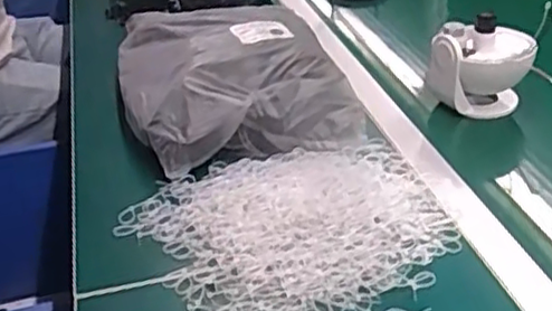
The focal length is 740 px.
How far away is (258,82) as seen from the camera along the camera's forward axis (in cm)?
83.6

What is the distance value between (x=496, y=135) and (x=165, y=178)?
0.396m

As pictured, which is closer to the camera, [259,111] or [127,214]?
[127,214]

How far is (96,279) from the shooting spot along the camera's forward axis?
65.8cm

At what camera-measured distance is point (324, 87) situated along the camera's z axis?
85.3cm

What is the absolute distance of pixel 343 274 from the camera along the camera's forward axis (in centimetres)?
62.8

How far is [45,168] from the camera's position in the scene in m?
1.191

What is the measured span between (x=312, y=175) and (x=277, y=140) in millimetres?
77

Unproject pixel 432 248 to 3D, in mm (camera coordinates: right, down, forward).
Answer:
(138, 82, 656)

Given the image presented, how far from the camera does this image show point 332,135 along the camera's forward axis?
0.806m

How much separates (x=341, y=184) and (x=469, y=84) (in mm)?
240

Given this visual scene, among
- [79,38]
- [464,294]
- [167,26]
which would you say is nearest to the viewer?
[464,294]

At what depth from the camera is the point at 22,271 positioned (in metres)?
1.355

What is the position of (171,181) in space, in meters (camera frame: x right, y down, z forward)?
(-0.107, 0.027, 0.761)

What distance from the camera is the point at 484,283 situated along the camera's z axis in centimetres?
61.9

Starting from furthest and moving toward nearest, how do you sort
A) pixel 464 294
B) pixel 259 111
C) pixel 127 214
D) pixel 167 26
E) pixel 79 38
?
1. pixel 79 38
2. pixel 167 26
3. pixel 259 111
4. pixel 127 214
5. pixel 464 294

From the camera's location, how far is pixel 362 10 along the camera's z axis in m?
1.235

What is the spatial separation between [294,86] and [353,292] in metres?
0.296

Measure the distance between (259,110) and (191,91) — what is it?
0.077m

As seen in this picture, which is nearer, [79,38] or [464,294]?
[464,294]

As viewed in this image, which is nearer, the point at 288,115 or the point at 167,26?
the point at 288,115

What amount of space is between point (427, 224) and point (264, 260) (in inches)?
6.14

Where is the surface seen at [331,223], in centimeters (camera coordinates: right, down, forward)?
(5.0, 6.1, 67.8)
